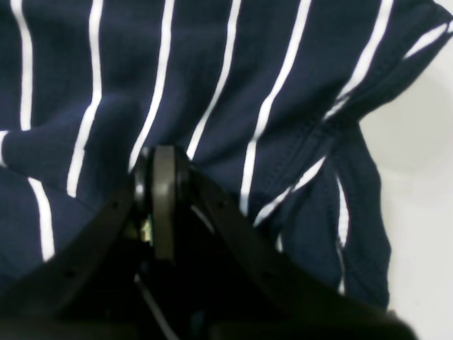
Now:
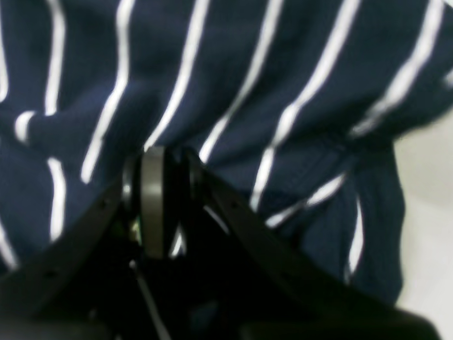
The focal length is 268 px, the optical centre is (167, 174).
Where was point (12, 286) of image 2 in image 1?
on the gripper
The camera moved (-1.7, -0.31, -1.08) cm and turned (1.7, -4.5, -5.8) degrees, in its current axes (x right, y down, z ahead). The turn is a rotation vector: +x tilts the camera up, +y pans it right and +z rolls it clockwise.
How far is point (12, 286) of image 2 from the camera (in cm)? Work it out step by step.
In image 1: it moves with the camera, so can't triangulate
Depth by eye ≈ 5.3 cm
